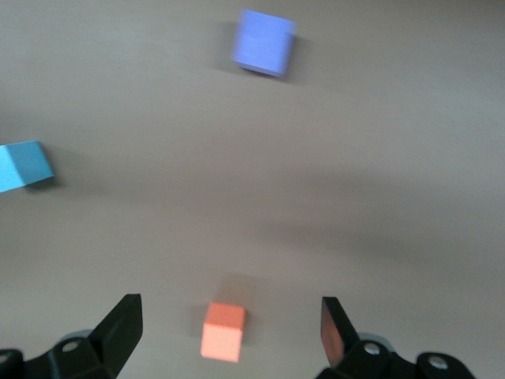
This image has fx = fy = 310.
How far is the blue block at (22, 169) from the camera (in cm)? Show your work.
True size ≈ 6.0 cm
Edge pixels: (15, 144), (27, 184)
Apparent size = √((27 - 15)² + (184 - 144)²) = 42 px
Distance = focal length · true size / apparent size = 310 · 6.0 / 42 = 44.3 cm
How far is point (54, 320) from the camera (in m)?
0.565
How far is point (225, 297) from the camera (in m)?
0.538
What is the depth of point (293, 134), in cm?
45.8
